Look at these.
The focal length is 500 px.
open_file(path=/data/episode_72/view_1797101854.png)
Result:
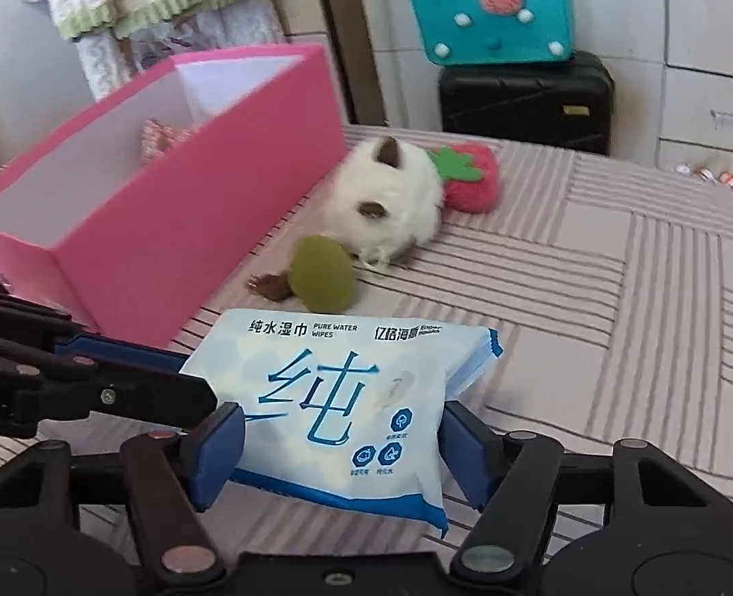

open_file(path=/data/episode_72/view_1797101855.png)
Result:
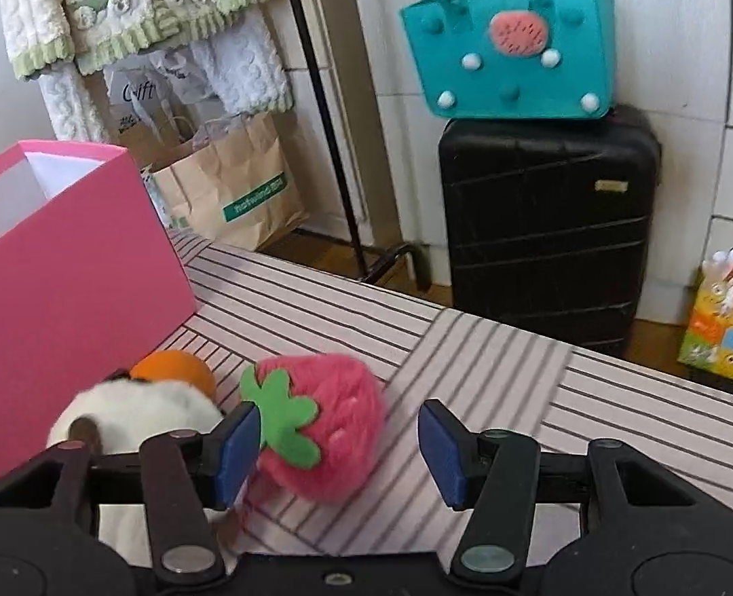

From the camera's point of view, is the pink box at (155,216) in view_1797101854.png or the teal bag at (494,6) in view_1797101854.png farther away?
The teal bag.
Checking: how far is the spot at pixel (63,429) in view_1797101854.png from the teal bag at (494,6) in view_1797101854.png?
92.4 centimetres.
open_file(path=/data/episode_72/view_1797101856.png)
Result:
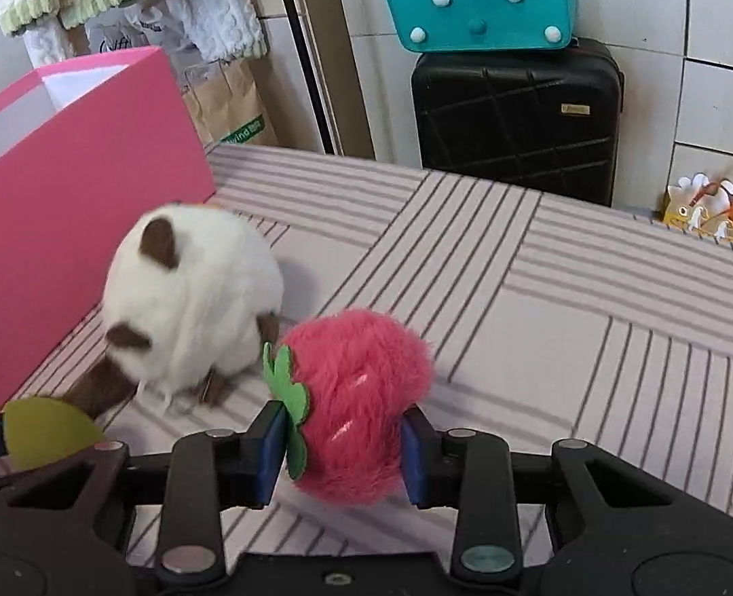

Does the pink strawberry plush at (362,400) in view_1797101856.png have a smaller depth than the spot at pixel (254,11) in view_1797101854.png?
Yep.
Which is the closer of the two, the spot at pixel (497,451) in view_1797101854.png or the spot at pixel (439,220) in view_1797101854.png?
The spot at pixel (497,451) in view_1797101854.png.
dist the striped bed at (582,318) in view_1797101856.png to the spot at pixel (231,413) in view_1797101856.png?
16.1 centimetres.
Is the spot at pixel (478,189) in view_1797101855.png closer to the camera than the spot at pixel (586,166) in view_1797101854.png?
Nope.
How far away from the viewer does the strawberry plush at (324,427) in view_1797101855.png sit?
18.0 centimetres.
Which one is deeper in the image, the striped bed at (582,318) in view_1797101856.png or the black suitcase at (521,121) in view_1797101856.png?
The black suitcase.
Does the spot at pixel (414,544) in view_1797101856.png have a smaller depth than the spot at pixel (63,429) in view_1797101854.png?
Yep.
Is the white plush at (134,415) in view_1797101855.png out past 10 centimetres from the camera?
Yep.
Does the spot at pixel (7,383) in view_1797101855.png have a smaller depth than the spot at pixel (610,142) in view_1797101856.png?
Yep.
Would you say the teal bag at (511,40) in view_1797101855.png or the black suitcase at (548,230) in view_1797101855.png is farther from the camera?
The black suitcase.
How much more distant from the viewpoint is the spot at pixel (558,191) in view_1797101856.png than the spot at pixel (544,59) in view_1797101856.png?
11.4 centimetres.
